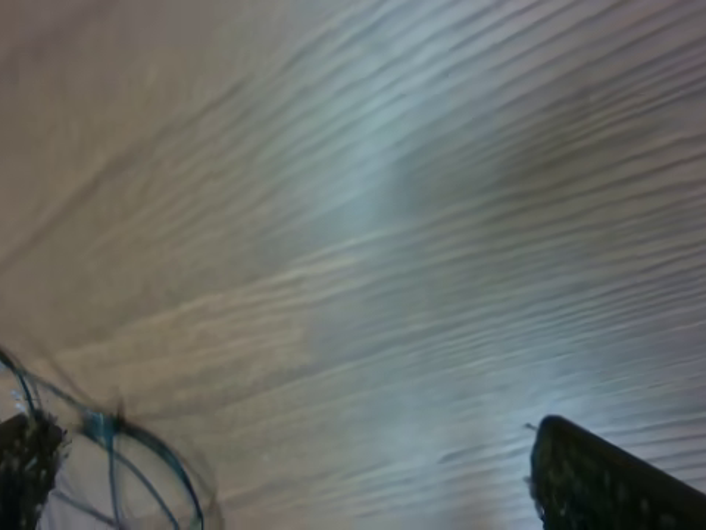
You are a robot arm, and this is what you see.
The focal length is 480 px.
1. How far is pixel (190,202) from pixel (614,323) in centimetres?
28
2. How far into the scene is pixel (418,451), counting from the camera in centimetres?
35
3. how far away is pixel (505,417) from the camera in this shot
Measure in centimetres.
32
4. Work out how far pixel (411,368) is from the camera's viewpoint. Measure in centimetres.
33
